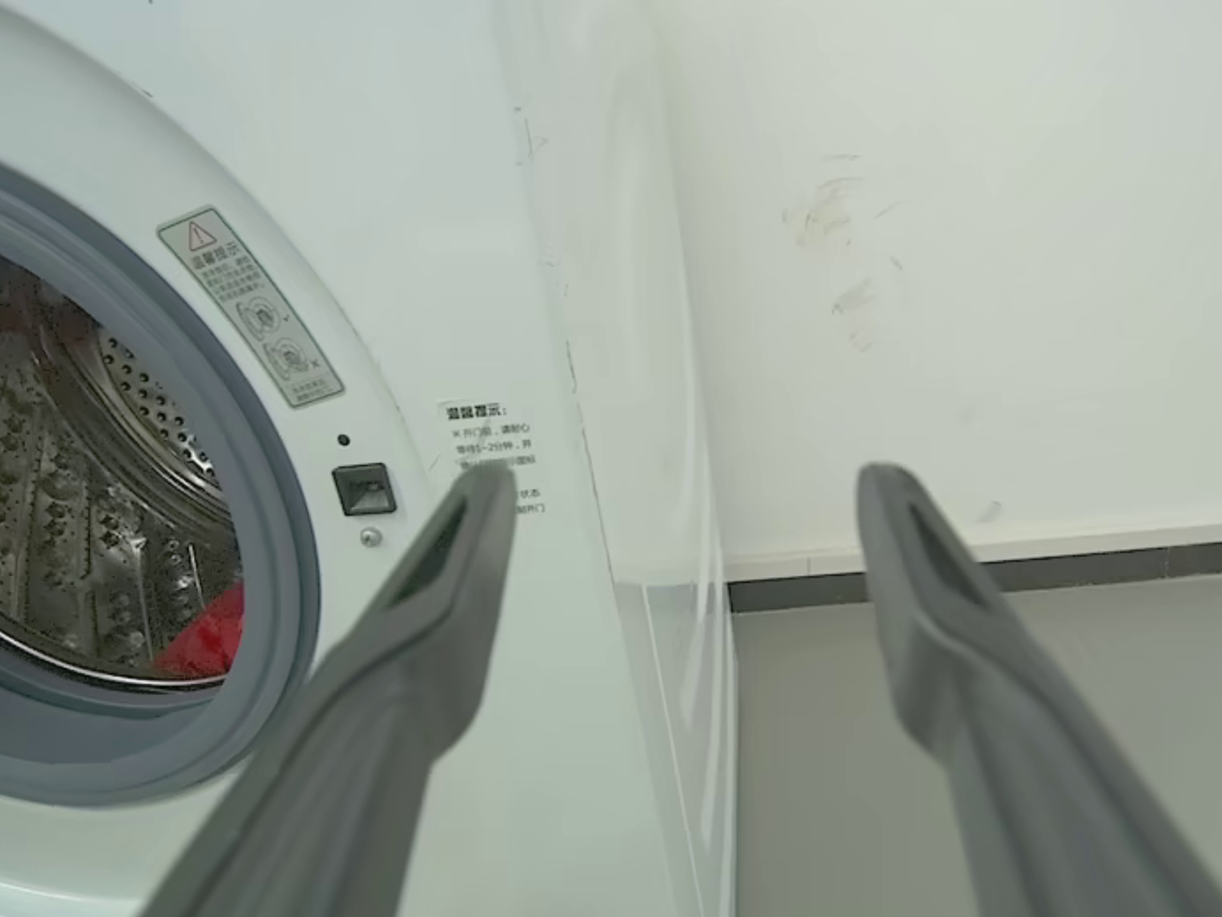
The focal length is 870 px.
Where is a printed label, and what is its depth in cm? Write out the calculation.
Pixel: (202, 239)
Endpoints: (184, 219), (325, 398)
Apparent size = sqrt((325 - 184)^2 + (398 - 219)^2) = 228 px
Actual size: about 8.2 cm
Depth = focal length * actual size / apparent size = 870 * 8.2 / 228 = 31.3 cm
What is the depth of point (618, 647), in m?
0.360
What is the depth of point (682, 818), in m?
0.445
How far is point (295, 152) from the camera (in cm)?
28.7
